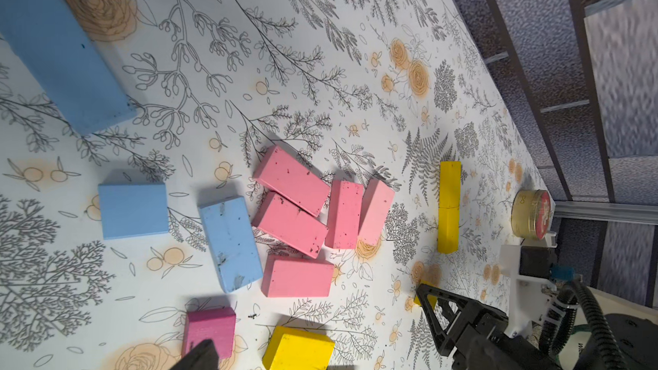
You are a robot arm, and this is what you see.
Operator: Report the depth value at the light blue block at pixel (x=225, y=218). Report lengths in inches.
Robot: 7
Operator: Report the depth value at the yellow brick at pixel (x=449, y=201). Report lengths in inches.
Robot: 14
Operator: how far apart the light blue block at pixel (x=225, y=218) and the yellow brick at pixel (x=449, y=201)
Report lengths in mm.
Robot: 287
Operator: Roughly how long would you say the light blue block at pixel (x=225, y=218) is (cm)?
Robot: 6
